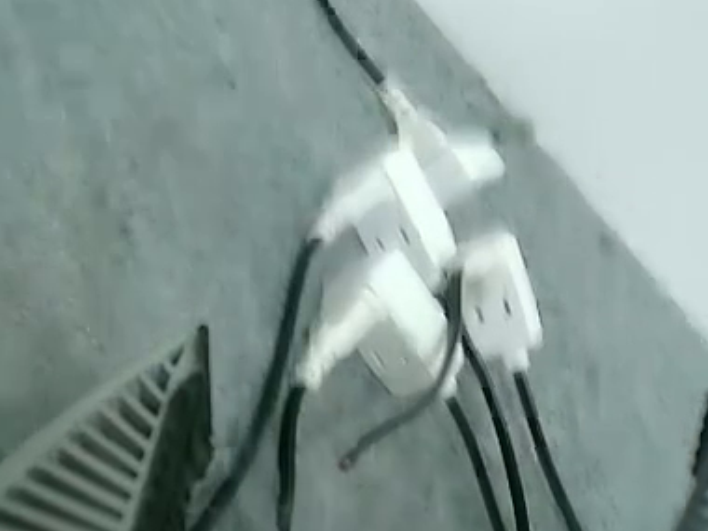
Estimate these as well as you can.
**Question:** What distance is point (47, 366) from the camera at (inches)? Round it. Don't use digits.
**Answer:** Eight inches.

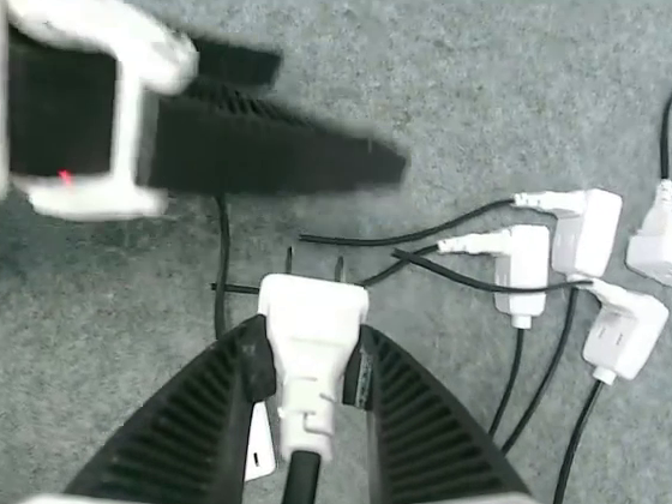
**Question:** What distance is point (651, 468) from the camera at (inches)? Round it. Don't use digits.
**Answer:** Fourteen inches.

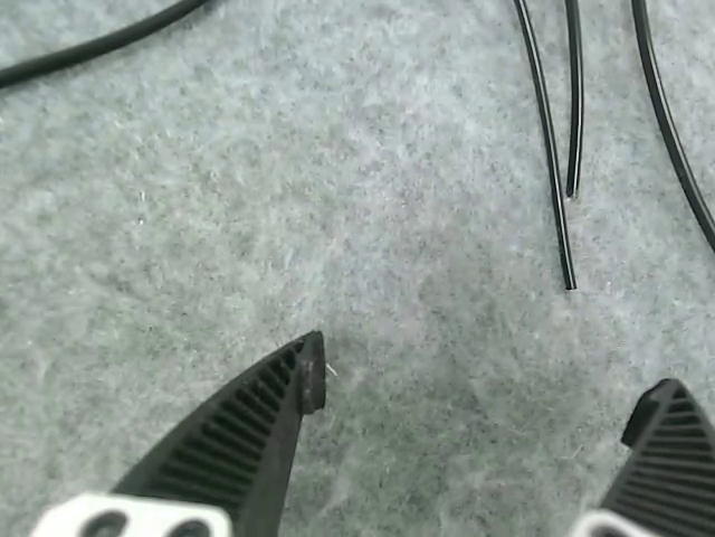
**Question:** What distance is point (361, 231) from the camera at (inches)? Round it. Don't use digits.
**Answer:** Six inches.

